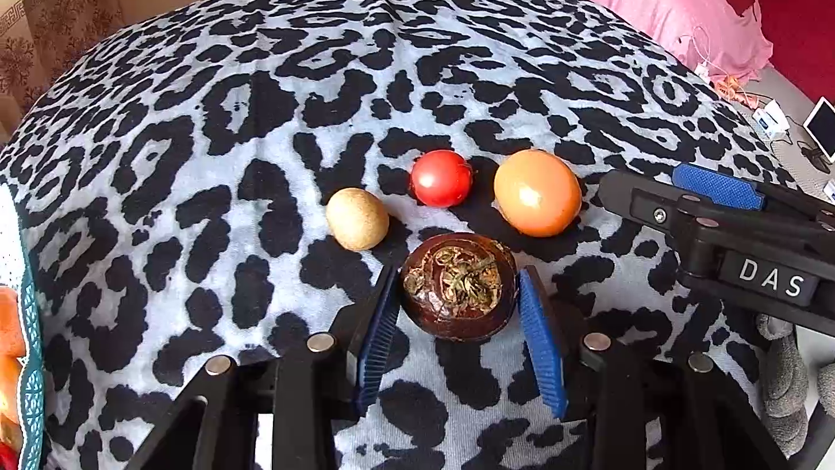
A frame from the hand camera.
the dark brown fruit at <458, 278> breadth (millimeters) ... 37
gripper opening for the red tomato at <442, 177> (millimeters) ... 28
proximity winner the dark brown fruit at <458, 278> vs the red tomato at <442, 177> ... dark brown fruit
